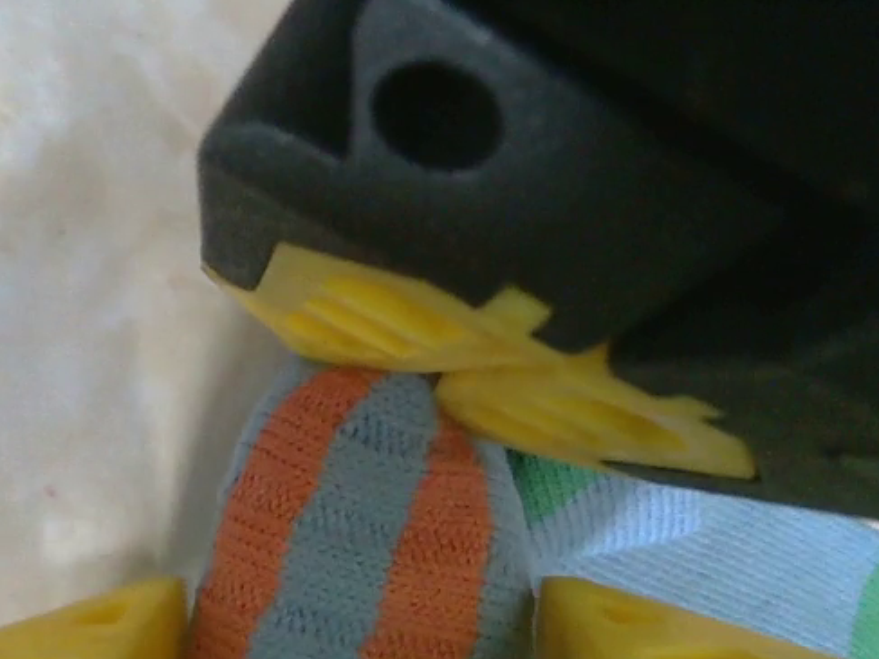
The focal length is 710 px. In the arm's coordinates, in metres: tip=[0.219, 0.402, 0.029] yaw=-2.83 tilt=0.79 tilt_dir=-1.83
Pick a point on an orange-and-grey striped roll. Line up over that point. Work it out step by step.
Orange-and-grey striped roll: at (352, 564)
Where the gripper would land: (366, 604)
Gap right in the image ≈ -0.006 m
Gap up in the image ≈ 0.006 m
Image right, in the arm's axes = (cos(yaw), sin(yaw)) = (cos(-2.83), sin(-2.83)) = (-0.952, -0.307)
Image up, in the arm's axes = (-sin(yaw), cos(yaw)) = (0.307, -0.952)
Move = gap right × image right + gap up × image up = -0.006 × (-0.952, -0.307) + 0.006 × (0.307, -0.952) = (0.008, -0.004) m
Target = tip + move = (0.219, 0.402) + (0.008, -0.004) = (0.227, 0.398) m
Distance to move = √(0.008² + (-0.004)²) = 0.009 m
Lined up before moving (within 0.02 m)? 0.009 < 0.02, so yes
